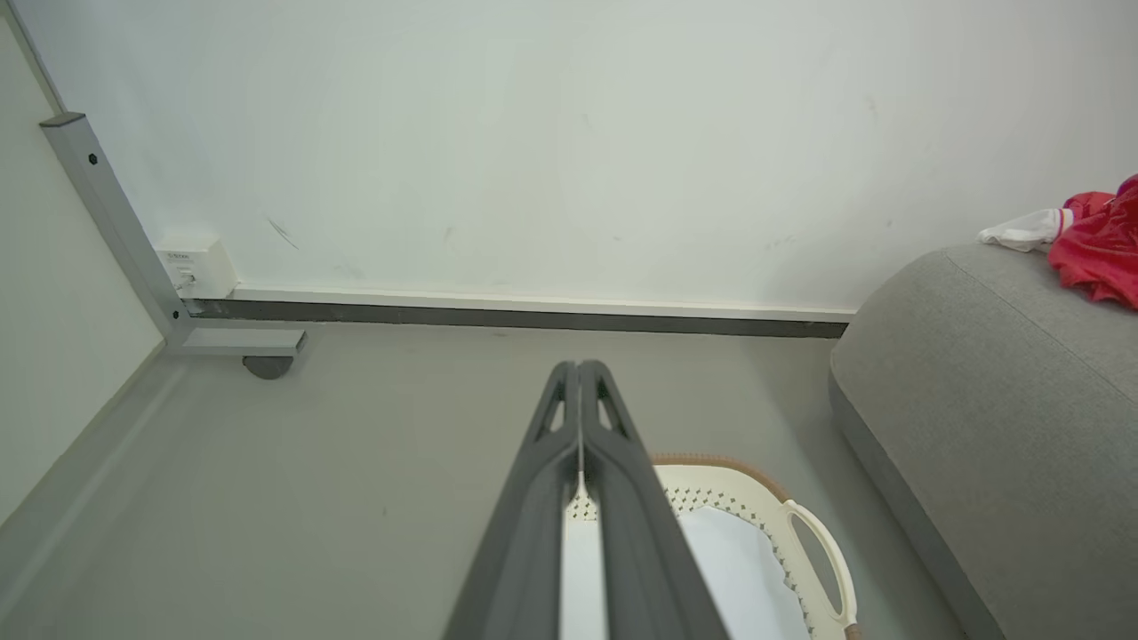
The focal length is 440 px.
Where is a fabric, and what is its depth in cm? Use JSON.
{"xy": [985, 365], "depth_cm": 44.5}
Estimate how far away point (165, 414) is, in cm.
62.2
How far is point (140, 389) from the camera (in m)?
0.622
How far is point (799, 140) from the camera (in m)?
0.666
